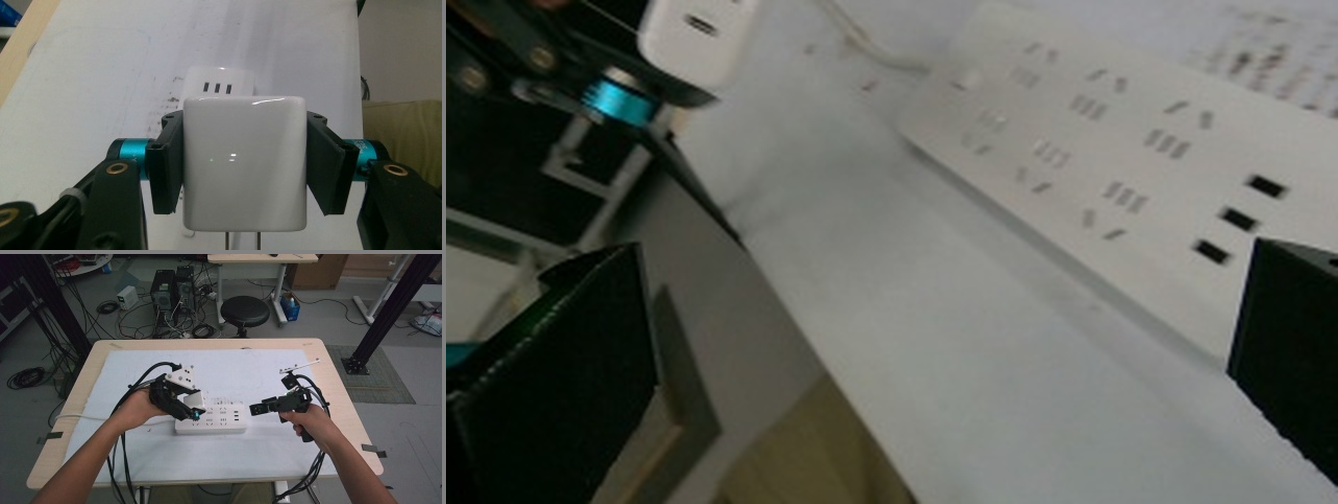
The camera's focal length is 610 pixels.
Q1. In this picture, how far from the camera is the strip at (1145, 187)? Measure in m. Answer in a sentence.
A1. The image puts the strip at (1145, 187) at a depth of 0.238m.

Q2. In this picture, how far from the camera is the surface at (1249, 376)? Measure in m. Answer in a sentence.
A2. The image puts the surface at (1249, 376) at a depth of 0.093m.

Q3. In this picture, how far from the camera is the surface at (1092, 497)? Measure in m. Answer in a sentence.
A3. The image puts the surface at (1092, 497) at a depth of 0.237m.

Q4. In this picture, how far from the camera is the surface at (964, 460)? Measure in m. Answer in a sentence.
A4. The image puts the surface at (964, 460) at a depth of 0.277m.

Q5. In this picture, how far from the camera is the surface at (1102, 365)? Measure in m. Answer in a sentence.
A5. The image puts the surface at (1102, 365) at a depth of 0.253m.

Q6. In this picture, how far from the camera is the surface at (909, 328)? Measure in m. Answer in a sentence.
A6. The image puts the surface at (909, 328) at a depth of 0.327m.

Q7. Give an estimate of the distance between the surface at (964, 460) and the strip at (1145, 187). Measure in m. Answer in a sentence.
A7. The real-world distance between the surface at (964, 460) and the strip at (1145, 187) is approximately 0.142m.

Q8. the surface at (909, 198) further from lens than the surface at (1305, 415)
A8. yep

